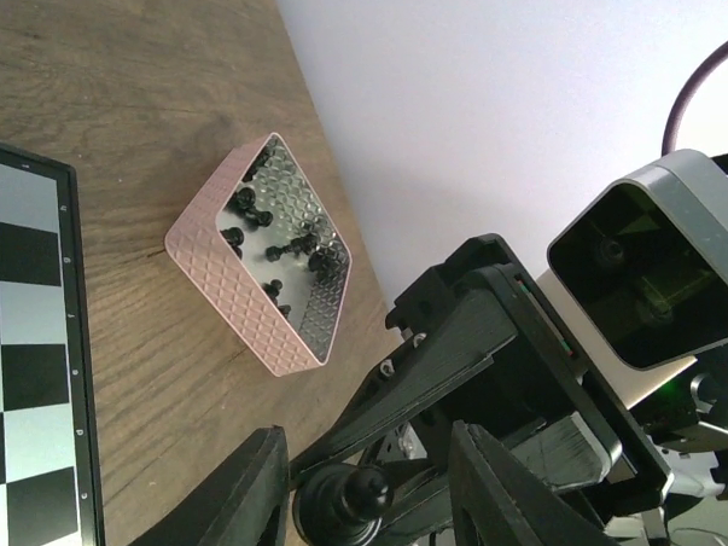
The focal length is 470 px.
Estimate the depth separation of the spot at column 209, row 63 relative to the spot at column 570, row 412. around 344mm
